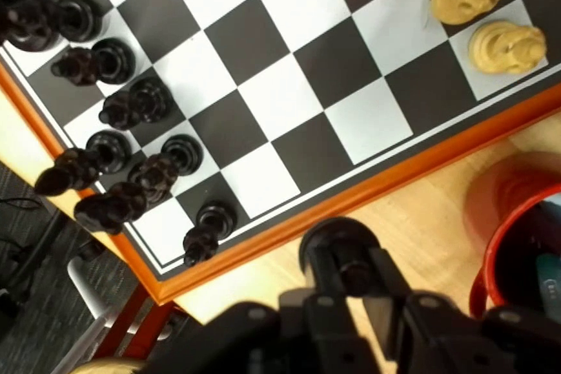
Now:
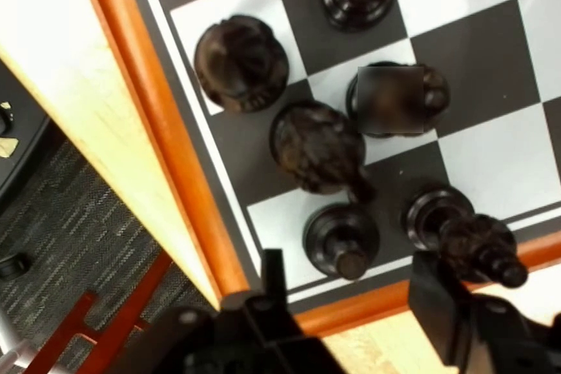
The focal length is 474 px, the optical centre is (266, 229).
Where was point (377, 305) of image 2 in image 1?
[221, 264]
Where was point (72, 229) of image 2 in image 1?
hidden
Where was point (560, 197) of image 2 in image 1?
[297, 191]
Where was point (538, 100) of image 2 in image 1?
[267, 140]
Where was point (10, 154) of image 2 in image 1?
hidden
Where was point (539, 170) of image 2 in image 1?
[280, 179]
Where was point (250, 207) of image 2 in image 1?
[133, 221]
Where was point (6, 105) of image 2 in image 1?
hidden
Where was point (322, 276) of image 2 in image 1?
[182, 253]
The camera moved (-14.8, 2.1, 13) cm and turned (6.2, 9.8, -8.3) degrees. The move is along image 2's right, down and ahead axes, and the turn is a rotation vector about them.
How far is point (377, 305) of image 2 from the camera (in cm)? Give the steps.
Match in image 1: (221, 264)
Lens distortion: small
With the camera's turn undone = (221, 264) rotated by (-6.2, -9.8, 8.3) degrees = (127, 305)
Parallax in x = 127 − 377 = -250 px
Pixels from centre = 127 − 266 = -139 px
Depth = (focal length × move right − pixels from centre × move ahead) ÷ parallax = (474 × (-14.8) − (-139) × 13) ÷ (-250) = (-7015.2 − (-1807)) ÷ (-250) = -5208.2 ÷ (-250) = 20.8 cm
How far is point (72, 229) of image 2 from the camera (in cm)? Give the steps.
Match in image 1: hidden, so can't triangulate
Depth ≈ 130.9 cm
